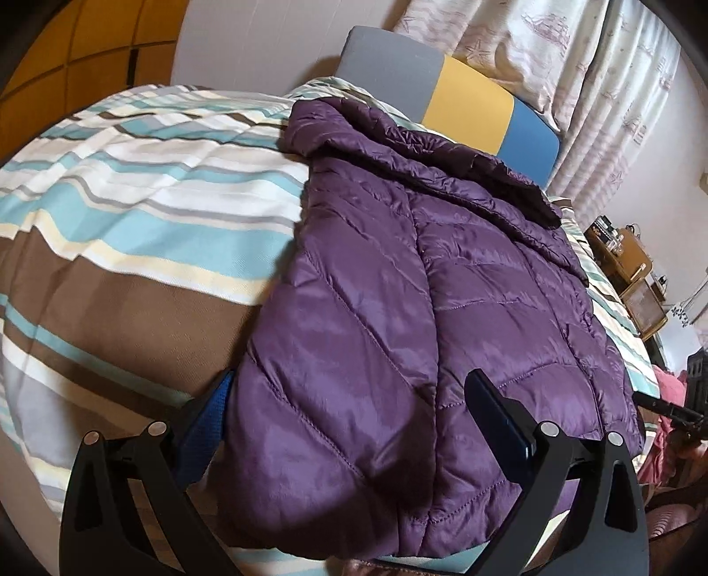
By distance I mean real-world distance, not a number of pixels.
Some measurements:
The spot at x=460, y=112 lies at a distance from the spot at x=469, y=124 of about 7 centimetres.
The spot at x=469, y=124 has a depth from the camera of 91 centimetres.
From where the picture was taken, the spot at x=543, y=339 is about 17 centimetres away.
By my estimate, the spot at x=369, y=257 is 16 centimetres from the camera.
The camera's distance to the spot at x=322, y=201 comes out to 19 centimetres.
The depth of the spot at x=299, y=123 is 27 centimetres.
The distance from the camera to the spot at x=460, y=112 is 88 centimetres.
